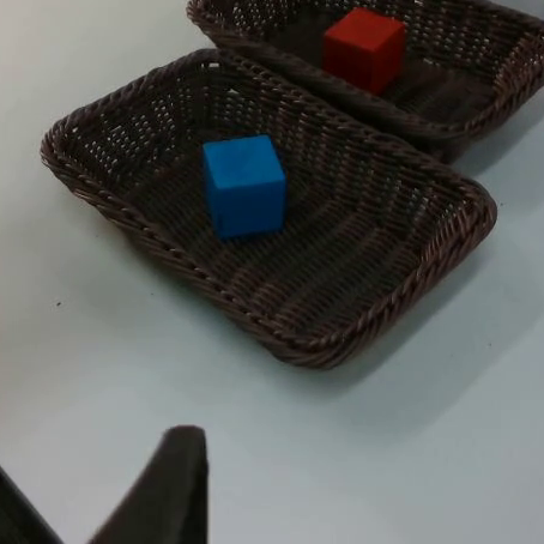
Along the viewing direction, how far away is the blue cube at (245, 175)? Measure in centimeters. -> About 50 cm.
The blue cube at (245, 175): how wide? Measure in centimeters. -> About 5 cm.
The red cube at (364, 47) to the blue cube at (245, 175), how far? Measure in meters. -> About 0.18 m.
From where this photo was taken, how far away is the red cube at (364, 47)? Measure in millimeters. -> About 596 mm.
